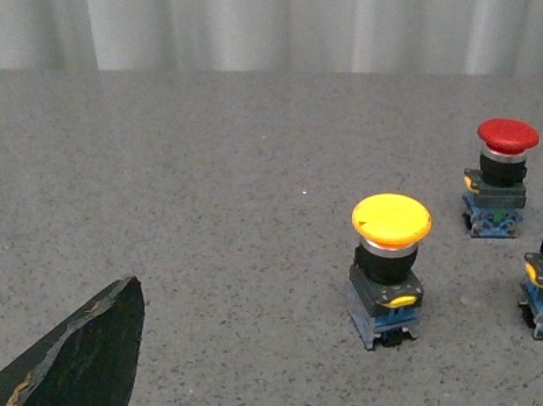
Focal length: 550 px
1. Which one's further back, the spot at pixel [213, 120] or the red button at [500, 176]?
The spot at pixel [213, 120].
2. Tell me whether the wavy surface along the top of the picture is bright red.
No, it's whitish grey.
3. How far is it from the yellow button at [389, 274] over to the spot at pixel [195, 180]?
8.8 in.
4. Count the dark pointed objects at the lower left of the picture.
Just one.
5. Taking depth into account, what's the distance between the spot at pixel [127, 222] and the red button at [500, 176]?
10.1 in.
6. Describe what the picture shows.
Push-button switches with blue and black bases stand on a speckled grey surface, with a dark pointed object at the lower left and a pale wavy backdrop behind.
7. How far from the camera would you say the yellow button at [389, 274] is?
10.4 in.
